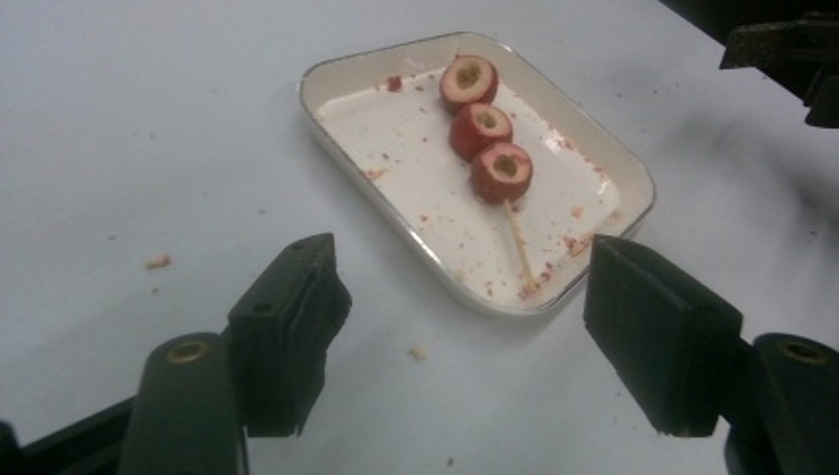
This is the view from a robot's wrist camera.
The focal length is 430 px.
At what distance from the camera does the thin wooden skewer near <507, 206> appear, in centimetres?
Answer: Close to 20.2 centimetres.
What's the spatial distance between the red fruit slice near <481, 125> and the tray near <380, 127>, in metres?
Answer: They're about 0.051 metres apart.
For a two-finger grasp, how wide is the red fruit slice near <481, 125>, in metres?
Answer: My estimate is 0.032 metres.
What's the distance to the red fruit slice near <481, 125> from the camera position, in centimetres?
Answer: Approximately 21.7 centimetres.
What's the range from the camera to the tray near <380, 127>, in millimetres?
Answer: Looks like 212 millimetres.
